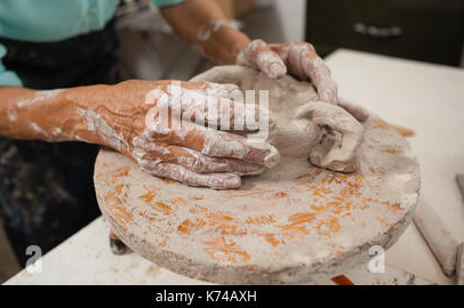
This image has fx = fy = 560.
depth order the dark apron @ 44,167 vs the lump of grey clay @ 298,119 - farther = dark apron
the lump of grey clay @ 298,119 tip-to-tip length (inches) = 7
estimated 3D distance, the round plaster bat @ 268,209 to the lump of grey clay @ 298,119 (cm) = 12
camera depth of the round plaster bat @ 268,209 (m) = 0.55
